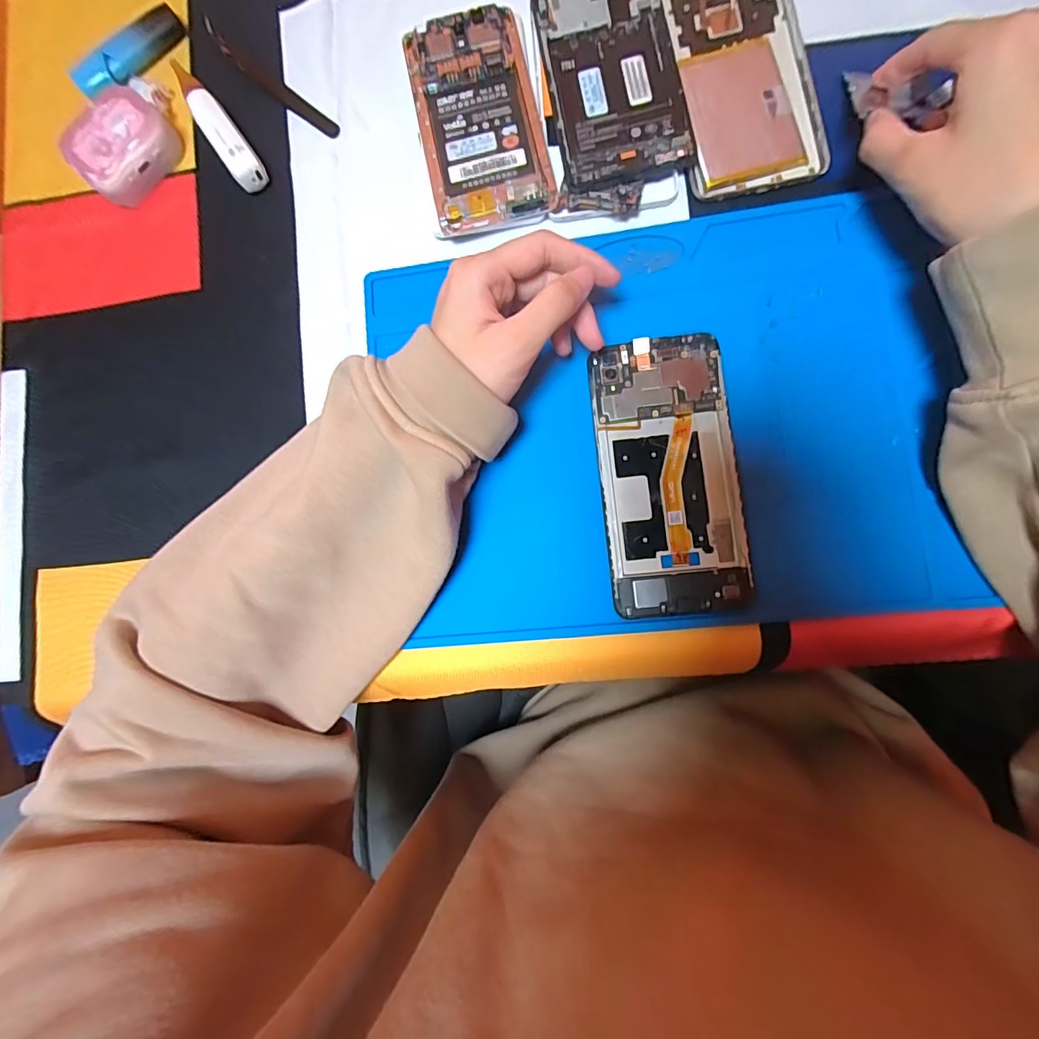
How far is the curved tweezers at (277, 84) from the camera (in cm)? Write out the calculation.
Edges: (202, 22), (337, 137)
Actual size across the view ~ 11.6 cm
Apparent size = sqrt((337 - 202)**2 + (137 - 22)**2) = 177 px
Focal length ~ 480 px
Distance from the camera = focal length * actual size / apparent size = 480 * 11.6 / 177 = 31.5 cm
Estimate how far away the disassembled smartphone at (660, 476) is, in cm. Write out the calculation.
Edges: (650, 337), (680, 615)
Actual size across the view ~ 15.0 cm
Apparent size = sqrt((680 - 650)**2 + (615 - 337)**2) = 280 px
Distance from the camera = focal length * actual size / apparent size = 480 * 15.0 / 280 = 25.7 cm
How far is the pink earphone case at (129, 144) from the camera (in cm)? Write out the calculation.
Edges: (81, 178), (167, 99)
Actual size across the view ~ 7.7 cm
Apparent size = sqrt((167 - 81)**2 + (178 - 99)**2) = 117 px
Distance from the camera = focal length * actual size / apparent size = 480 * 7.7 / 117 = 31.6 cm
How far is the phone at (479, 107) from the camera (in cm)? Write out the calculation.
Edges: (454, 12), (502, 226)
Actual size across the view ~ 13.2 cm
Apparent size = sqrt((502 - 454)**2 + (226 - 12)**2) = 219 px
Distance from the camera = focal length * actual size / apparent size = 480 * 13.2 / 219 = 28.9 cm
